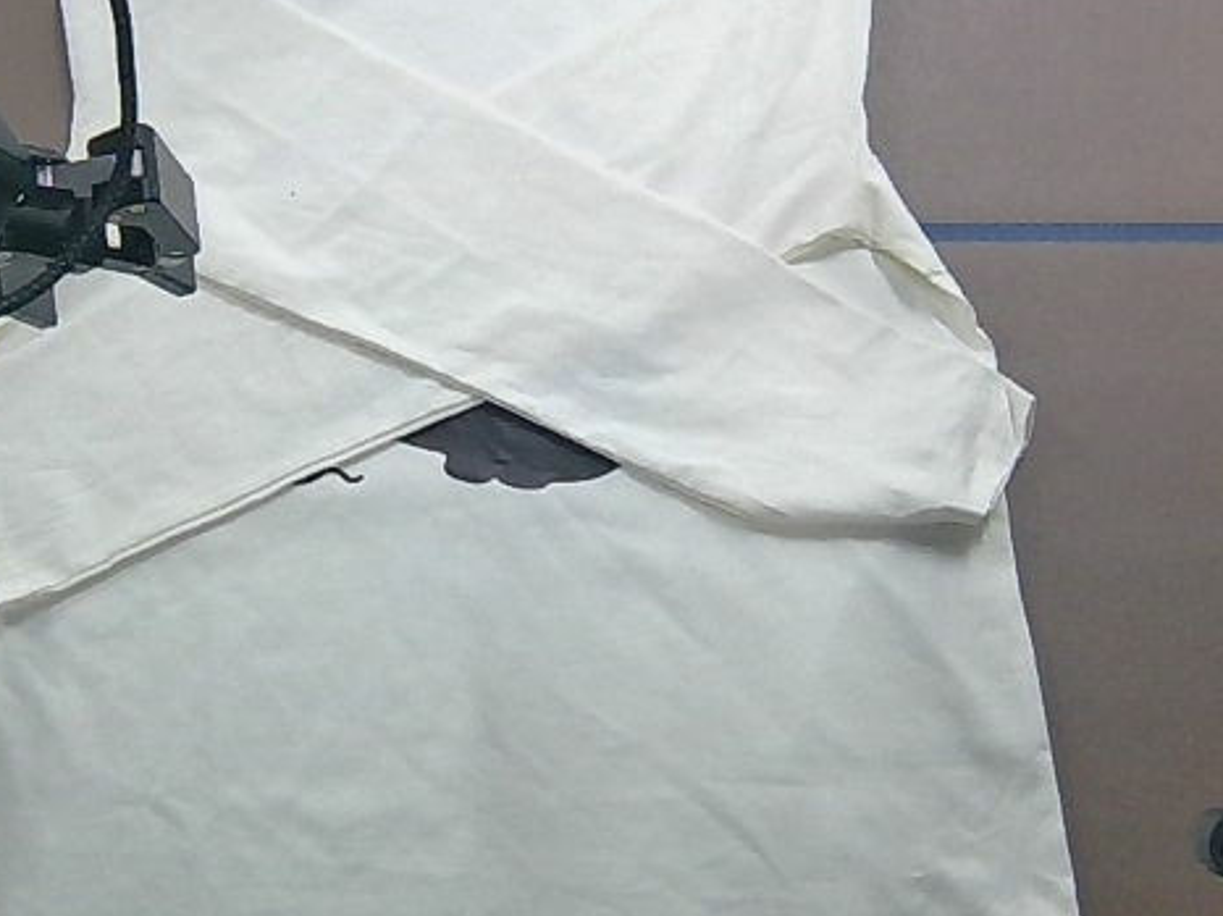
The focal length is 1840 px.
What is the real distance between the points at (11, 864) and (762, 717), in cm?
33.2
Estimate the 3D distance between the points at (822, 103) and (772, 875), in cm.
37.6
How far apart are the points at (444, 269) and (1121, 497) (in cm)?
33.6
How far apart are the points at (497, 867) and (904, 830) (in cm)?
17.7
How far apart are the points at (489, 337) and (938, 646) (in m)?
0.250
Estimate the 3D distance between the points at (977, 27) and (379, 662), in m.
0.448
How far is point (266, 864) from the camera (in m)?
0.789
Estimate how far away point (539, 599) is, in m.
0.831
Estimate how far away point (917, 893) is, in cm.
78.8
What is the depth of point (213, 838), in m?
0.791
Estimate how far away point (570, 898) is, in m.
0.785
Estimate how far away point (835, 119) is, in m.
0.904
